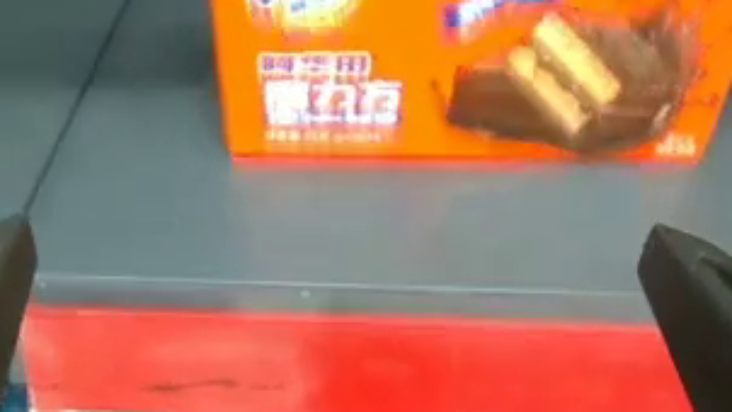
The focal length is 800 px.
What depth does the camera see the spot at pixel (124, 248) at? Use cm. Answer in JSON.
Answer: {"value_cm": 26.5}
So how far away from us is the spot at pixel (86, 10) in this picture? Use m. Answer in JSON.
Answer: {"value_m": 0.405}
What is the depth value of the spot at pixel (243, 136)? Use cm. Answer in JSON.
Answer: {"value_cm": 29.7}
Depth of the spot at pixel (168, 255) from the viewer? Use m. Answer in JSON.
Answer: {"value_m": 0.262}
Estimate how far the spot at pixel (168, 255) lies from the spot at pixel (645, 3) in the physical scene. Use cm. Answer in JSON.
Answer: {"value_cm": 17.3}
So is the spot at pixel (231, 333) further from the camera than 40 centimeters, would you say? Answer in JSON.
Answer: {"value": false}
